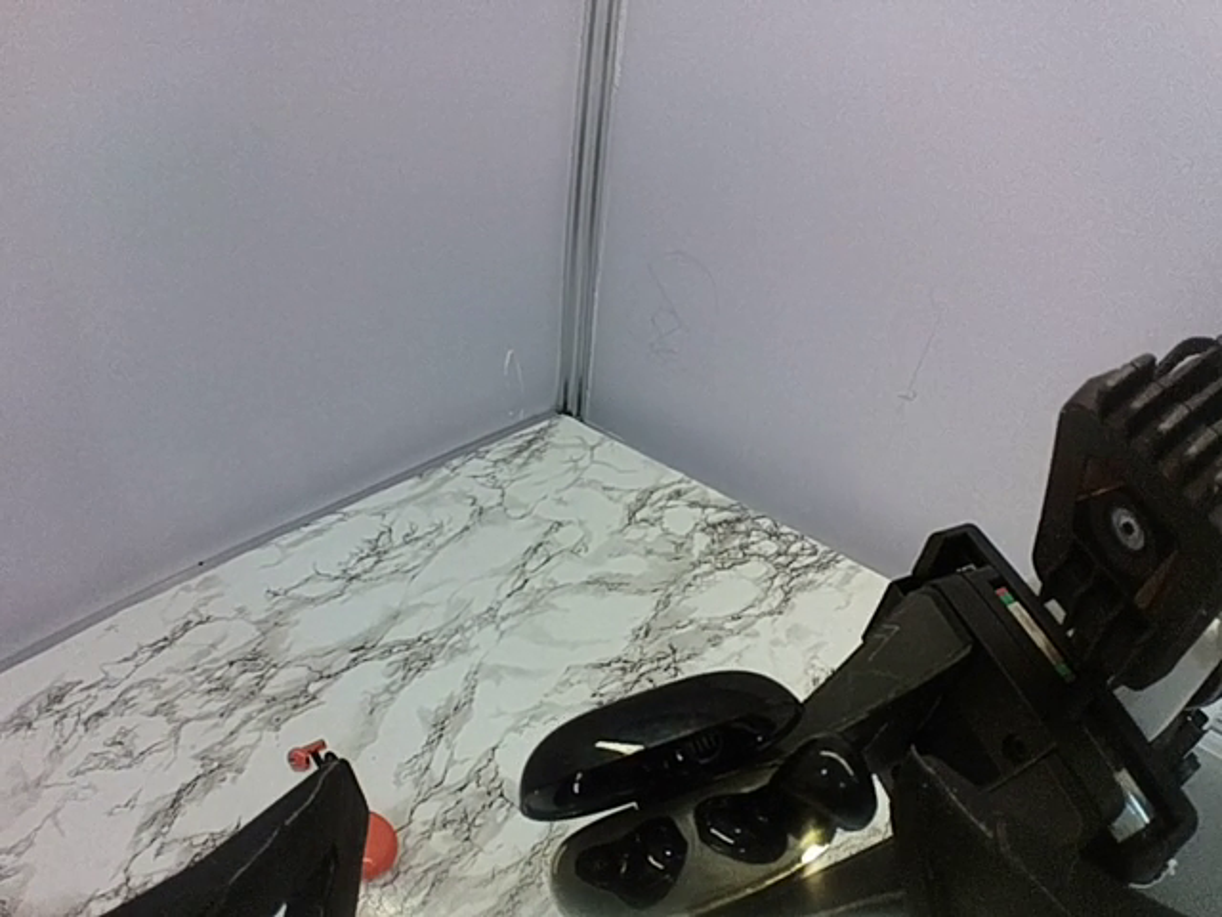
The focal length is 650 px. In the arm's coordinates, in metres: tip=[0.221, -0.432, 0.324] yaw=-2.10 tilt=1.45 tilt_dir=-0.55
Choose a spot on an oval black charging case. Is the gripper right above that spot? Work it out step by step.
Oval black charging case: pixel (659, 744)
Spot straight below the gripper: (620, 847)
Offset right in the picture ≈ 0.006 m
Offset up in the picture ≈ 0.013 m
Picture right, in the arm's axes = (cos(yaw), sin(yaw)) = (cos(-2.10), sin(-2.10)) = (-0.505, -0.863)
Picture up, in the arm's axes = (-sin(yaw), cos(yaw)) = (0.863, -0.505)
Move = offset right * picture right + offset up * picture up = 0.006 * (-0.505, -0.863) + 0.013 * (0.863, -0.505) = (0.008, -0.012) m
New position = tip + move = (0.221, -0.432) + (0.008, -0.012) = (0.229, -0.444) m
Length of the move = sqrt(0.008^2 + (-0.012)^2) = 0.014 m
Lined up (within 0.02 m)? 0.014 < 0.02, so yes
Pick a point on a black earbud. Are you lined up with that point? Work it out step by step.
Black earbud: pixel (638, 868)
Spot straight below the gripper: (620, 847)
Offset right in the picture ≈ 0.003 m
Offset up in the picture ≈ -0.004 m
Picture right, in the arm's axes = (cos(yaw), sin(yaw)) = (cos(-2.10), sin(-2.10)) = (-0.505, -0.863)
Picture up, in the arm's axes = (-sin(yaw), cos(yaw)) = (0.863, -0.505)
Move = offset right * picture right + offset up * picture up = 0.003 * (-0.505, -0.863) + (-0.004) * (0.863, -0.505) = (-0.005, -0.001) m
New position = tip + move = (0.221, -0.432) + (-0.005, -0.001) = (0.216, -0.433) m
Length of the move = sqrt((-0.005)^2 + (-0.001)^2) = 0.005 m
Lined up (within 0.02 m)? 0.005 < 0.02, so yes
